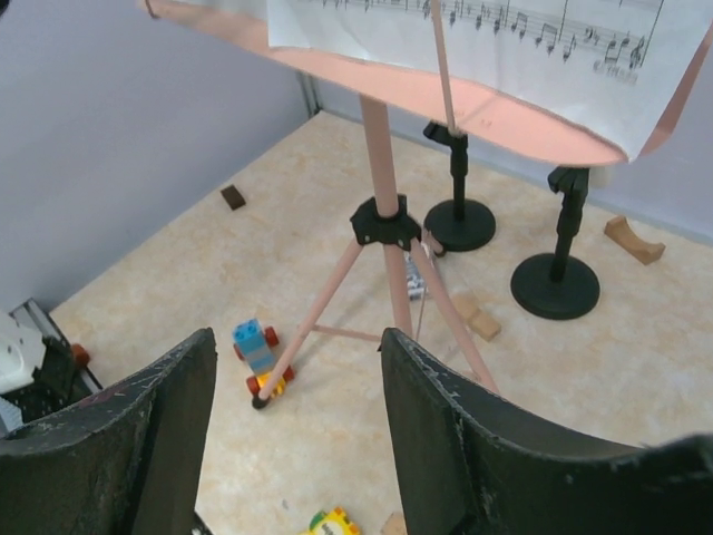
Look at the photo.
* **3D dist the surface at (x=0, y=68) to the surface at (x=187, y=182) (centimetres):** 38.0
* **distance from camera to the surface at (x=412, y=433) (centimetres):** 10.7
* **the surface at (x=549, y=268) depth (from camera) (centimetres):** 68.9
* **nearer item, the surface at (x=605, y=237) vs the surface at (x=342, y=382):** surface at (x=342, y=382)
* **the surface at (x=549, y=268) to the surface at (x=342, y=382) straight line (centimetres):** 32.6
